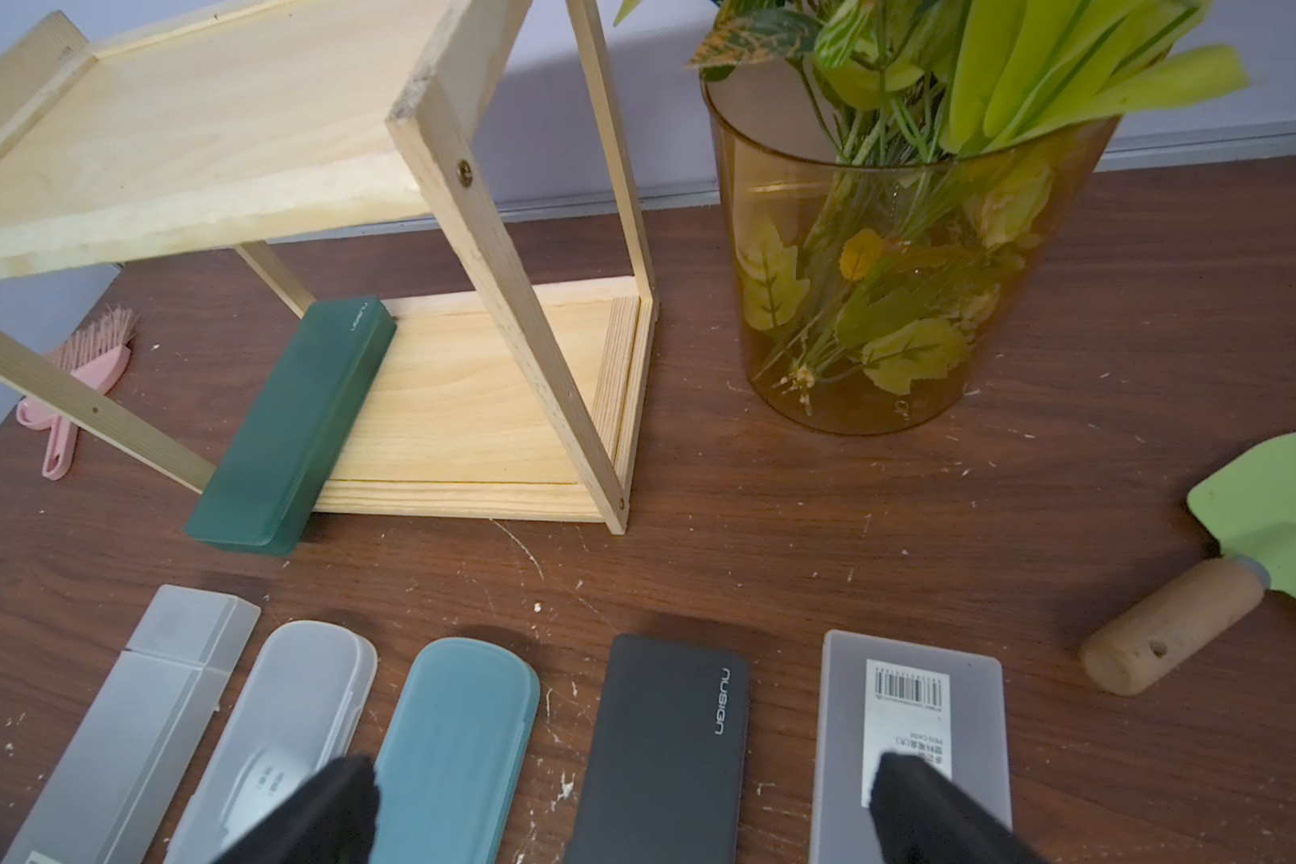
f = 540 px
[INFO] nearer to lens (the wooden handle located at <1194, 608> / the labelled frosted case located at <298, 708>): the wooden handle
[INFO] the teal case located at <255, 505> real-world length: 21 cm
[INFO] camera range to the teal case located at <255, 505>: 37 cm
